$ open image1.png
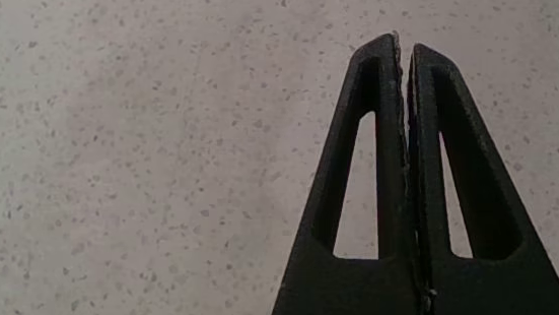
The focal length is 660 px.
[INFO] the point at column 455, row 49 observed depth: 34.7 cm.
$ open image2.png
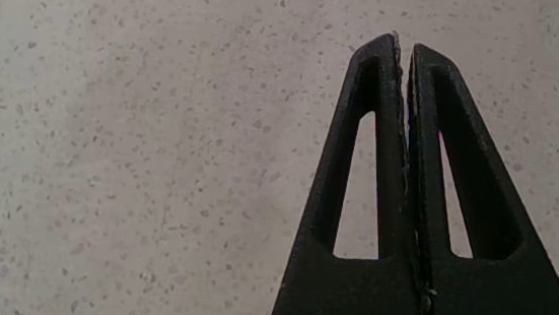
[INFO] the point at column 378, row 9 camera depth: 36.1 cm.
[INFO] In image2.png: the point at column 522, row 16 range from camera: 35.2 cm.
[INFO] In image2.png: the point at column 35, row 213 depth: 33.2 cm.
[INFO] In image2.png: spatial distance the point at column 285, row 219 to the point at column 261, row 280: 3.0 cm.
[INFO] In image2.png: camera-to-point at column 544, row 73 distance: 33.6 cm.
